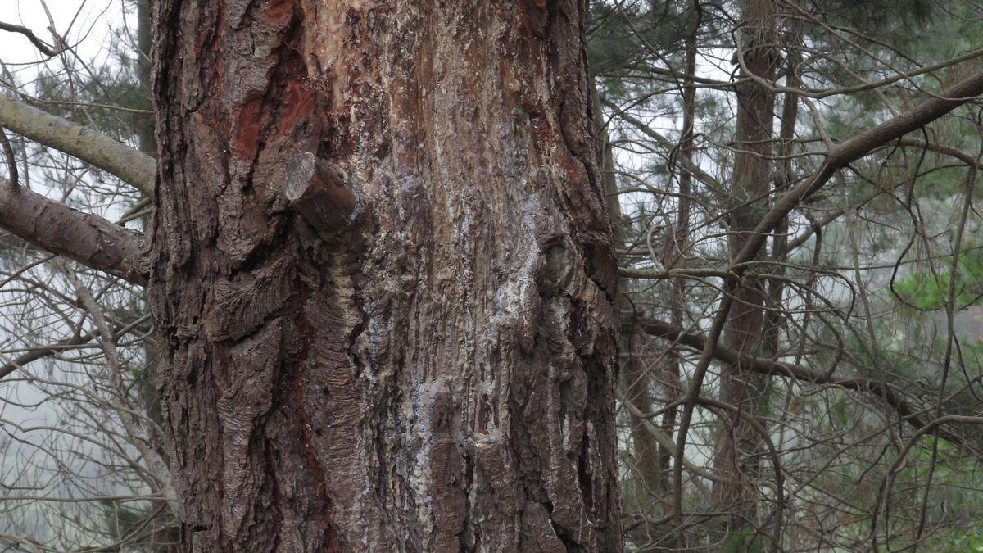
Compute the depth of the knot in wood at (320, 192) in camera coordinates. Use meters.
1.30 meters
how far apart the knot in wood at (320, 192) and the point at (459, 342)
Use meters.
0.23 meters
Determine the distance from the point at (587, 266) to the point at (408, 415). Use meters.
0.28 meters
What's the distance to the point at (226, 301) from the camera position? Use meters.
1.40 meters
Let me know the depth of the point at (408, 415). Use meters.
1.38 meters
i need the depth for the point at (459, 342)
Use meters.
1.38 meters
